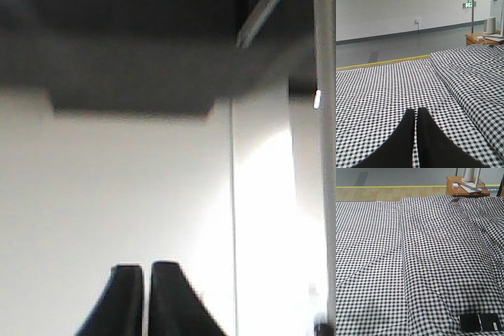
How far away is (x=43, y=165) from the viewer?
2.810 metres

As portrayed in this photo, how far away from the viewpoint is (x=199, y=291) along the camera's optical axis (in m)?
2.952

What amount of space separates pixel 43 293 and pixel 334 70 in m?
1.690

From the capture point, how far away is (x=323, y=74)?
5.651ft

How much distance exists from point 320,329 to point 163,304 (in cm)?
156.4

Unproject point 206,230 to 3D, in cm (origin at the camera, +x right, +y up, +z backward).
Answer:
(19.5, -31.8, -290.1)

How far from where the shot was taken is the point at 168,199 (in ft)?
9.516

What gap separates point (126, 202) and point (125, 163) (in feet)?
0.670

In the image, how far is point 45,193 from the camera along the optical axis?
9.141ft

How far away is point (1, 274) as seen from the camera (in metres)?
2.664

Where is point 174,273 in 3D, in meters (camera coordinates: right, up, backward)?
(0.001, -0.020, -0.109)

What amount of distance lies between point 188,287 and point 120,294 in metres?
0.012

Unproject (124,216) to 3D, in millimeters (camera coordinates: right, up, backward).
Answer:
(-214, -243, -2834)

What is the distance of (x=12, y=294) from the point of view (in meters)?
2.651

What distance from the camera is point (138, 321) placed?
92 mm

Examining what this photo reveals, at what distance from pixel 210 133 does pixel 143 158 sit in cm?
38.6

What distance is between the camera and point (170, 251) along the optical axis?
2.898 m
